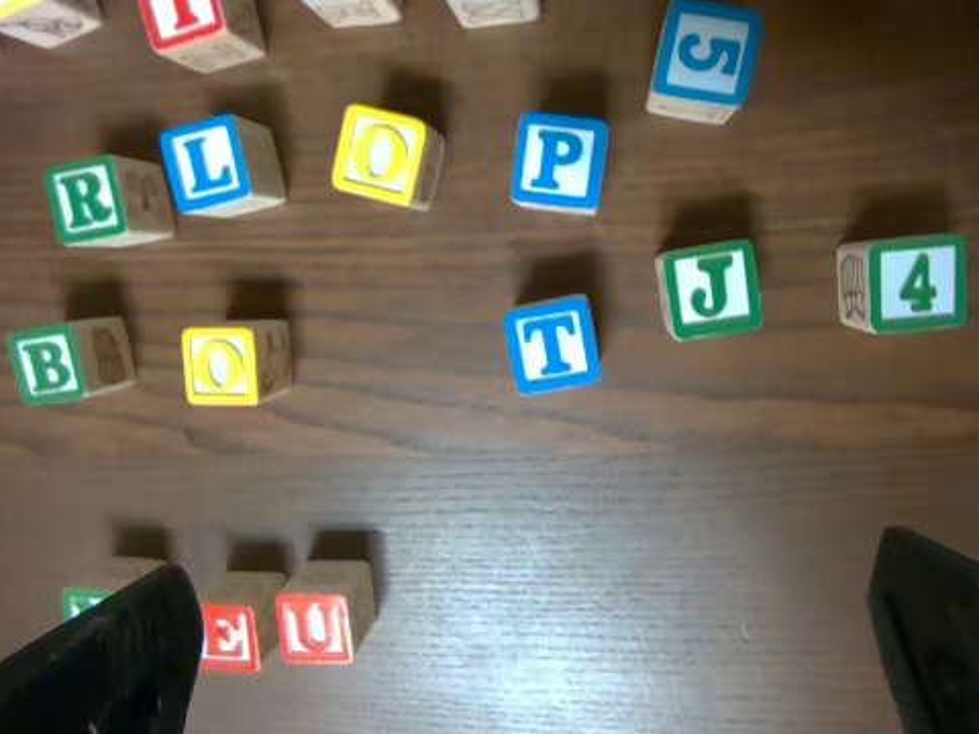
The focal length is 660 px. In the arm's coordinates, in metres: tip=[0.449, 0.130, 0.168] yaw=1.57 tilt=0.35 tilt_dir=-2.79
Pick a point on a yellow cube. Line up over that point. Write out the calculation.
Yellow cube: at (237, 355)
Going straight down, the gripper lands at: (570, 407)
Gap right in the image ~ -0.125 m
Gap up in the image ~ 0.023 m
Image right, in the arm's axes = (cos(yaw), sin(yaw)) = (cos(1.57), sin(1.57)) = (0.001, 1.000)
Image up, in the arm's axes = (-sin(yaw), cos(yaw)) = (-1.000, 0.001)
Move = gap right * image right + gap up * image up = -0.125 * (0.001, 1.000) + 0.023 * (-1.000, 0.001) = (-0.023, -0.125) m
Target = tip + move = (0.449, 0.130) + (-0.023, -0.125) = (0.426, 0.005) m
Length of the move = sqrt((-0.023)**2 + (-0.125)**2) = 0.127 m
Already lined up (within 0.02 m)? 0.127 >= 0.02, so no
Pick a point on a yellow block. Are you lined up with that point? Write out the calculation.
Yellow block: at (386, 135)
Going straight down, the gripper lands at: (570, 407)
Gap right in the image ~ -0.063 m
Gap up in the image ~ 0.101 m
Image right, in the arm's axes = (cos(yaw), sin(yaw)) = (cos(1.57), sin(1.57)) = (0.001, 1.000)
Image up, in the arm's axes = (-sin(yaw), cos(yaw)) = (-1.000, 0.001)
Move = gap right * image right + gap up * image up = -0.063 * (0.001, 1.000) + 0.101 * (-1.000, 0.001) = (-0.101, -0.063) m
Target = tip + move = (0.449, 0.130) + (-0.101, -0.063) = (0.348, 0.067) m
Length of the move = sqrt((-0.101)**2 + (-0.063)**2) = 0.119 m
Lined up (within 0.02 m)? 0.119 >= 0.02, so no
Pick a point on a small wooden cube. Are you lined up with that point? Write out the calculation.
Small wooden cube: at (327, 594)
Going straight down, the gripper lands at: (570, 407)
Gap right in the image ~ -0.095 m
Gap up in the image ~ -0.073 m
Image right, in the arm's axes = (cos(yaw), sin(yaw)) = (cos(1.57), sin(1.57)) = (0.001, 1.000)
Image up, in the arm's axes = (-sin(yaw), cos(yaw)) = (-1.000, 0.001)
Move = gap right * image right + gap up * image up = -0.095 * (0.001, 1.000) + (-0.073) * (-1.000, 0.001) = (0.073, -0.095) m
Target = tip + move = (0.449, 0.130) + (0.073, -0.095) = (0.522, 0.035) m
Length of the move = sqrt(0.073**2 + (-0.095)**2) = 0.120 m
Lined up (within 0.02 m)? 0.120 >= 0.02, so no
